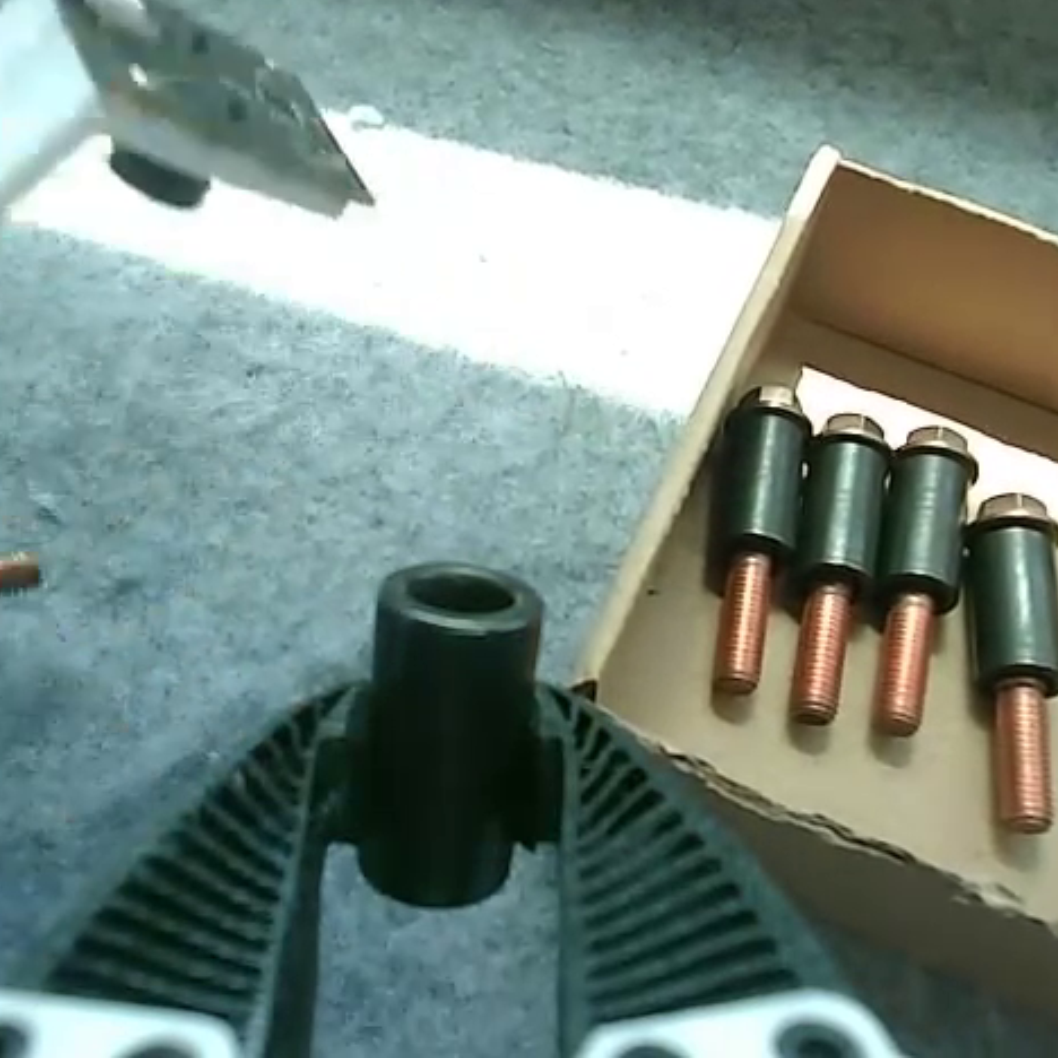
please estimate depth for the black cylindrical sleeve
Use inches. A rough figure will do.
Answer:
4
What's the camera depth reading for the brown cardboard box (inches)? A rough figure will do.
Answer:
10
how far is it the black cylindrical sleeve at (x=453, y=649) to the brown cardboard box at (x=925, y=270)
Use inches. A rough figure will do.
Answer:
8
